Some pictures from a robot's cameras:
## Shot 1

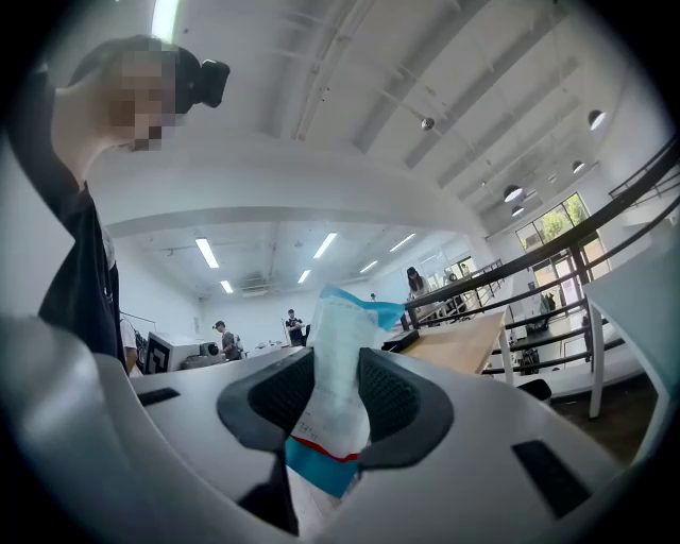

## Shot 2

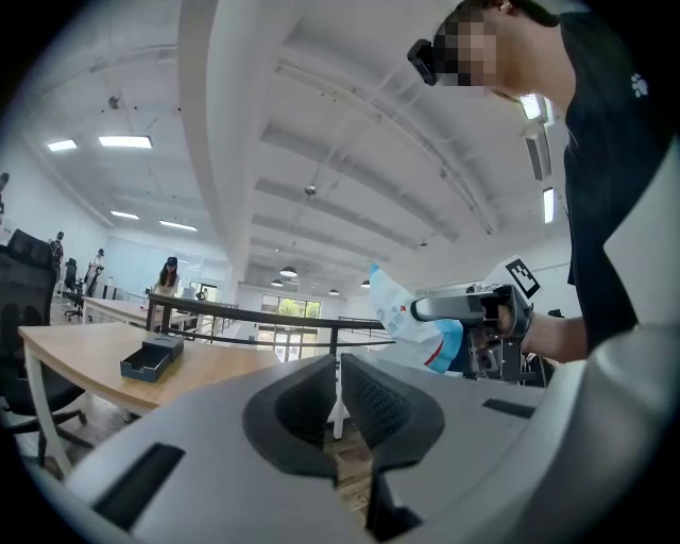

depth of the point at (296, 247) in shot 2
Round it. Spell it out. six hundred thirty-six centimetres
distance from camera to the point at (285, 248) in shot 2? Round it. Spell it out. six hundred twenty-two centimetres
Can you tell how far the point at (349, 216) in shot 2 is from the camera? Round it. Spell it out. four hundred thirty-nine centimetres
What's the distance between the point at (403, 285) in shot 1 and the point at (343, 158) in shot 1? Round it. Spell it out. five hundred eighty-eight centimetres
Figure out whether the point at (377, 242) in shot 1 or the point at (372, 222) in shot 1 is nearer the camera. the point at (372, 222) in shot 1
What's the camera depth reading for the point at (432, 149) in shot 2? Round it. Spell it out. one hundred eighty-five centimetres
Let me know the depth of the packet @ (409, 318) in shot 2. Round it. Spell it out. eighteen centimetres
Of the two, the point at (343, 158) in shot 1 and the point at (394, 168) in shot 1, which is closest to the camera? the point at (343, 158) in shot 1
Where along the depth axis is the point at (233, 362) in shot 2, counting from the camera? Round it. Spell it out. seventy-one centimetres
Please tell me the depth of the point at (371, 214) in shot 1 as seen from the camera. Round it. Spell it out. one hundred ninety-eight centimetres
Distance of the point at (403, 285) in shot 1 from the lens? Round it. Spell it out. six hundred seventy-seven centimetres
